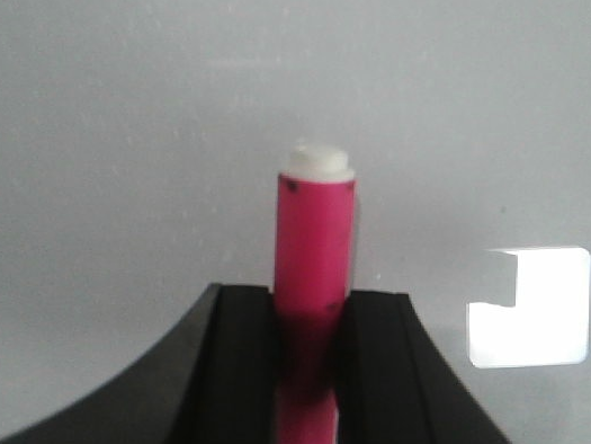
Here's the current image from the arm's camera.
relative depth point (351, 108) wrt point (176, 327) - 6.4 cm
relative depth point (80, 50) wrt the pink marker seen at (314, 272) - 5.9 cm
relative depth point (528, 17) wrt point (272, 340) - 5.5 cm
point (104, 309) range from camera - 17.6 cm
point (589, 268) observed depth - 17.1 cm
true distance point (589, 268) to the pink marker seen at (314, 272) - 11.3 cm
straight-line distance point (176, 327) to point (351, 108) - 9.1 cm
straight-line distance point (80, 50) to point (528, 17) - 12.9 cm
